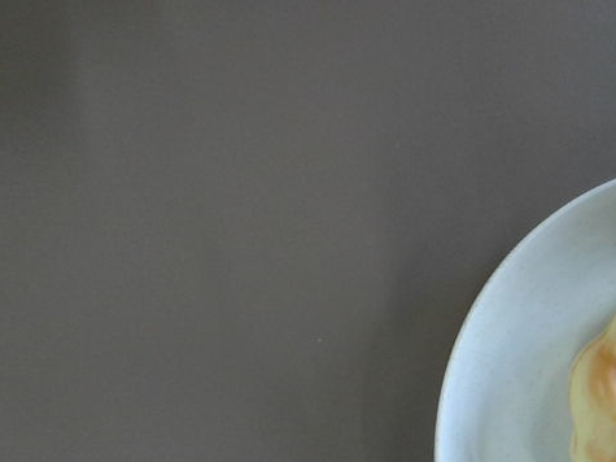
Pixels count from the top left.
**Please verify whether the lens is less than 6.6in from the spot at [44, 95]. True or false?**
false

**Please verify whether the lens is less than 20in from the spot at [473, 175]. True or false?**
true

**Please verify whether the lens is less than 20in from the spot at [524, 318]. True or false?**
true

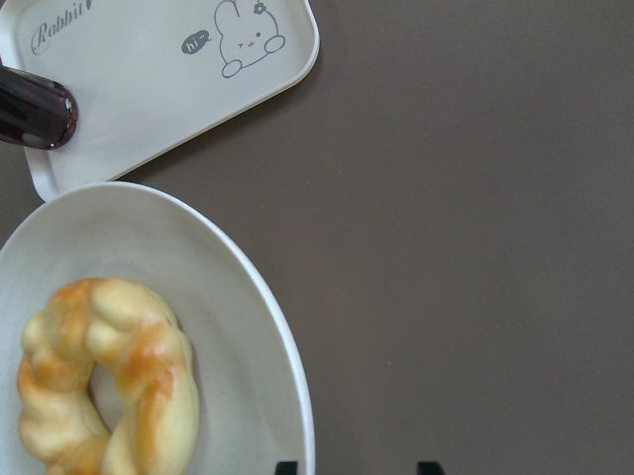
**Please verify whether the lens is less than 6in from the spot at [336, 404]. True or false?**
false

**Please verify whether the lens is less than 20in from the spot at [68, 275]. True or false?**
true

**Please verify whether the lens is less than 10in from the spot at [98, 151]. True or false?**
false

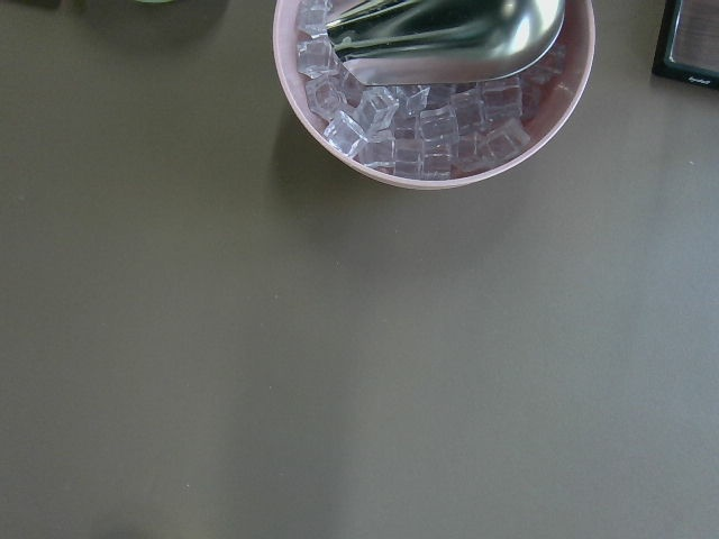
**Please verify whether the lens is less than 30in from the spot at [221, 149]. True or false?**
true

**Please verify whether the lens is less than 20in from the spot at [409, 460]. True or false?**
true

**Please verify whether the lens is less than 30in from the spot at [457, 362]. True or false?**
true

